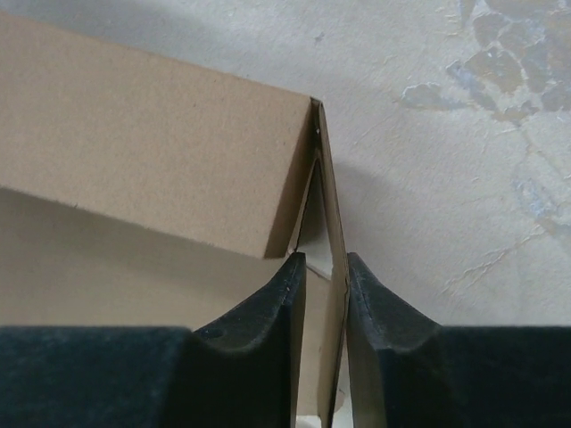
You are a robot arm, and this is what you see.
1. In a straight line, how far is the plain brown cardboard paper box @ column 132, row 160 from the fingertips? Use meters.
Something like 0.075 metres.
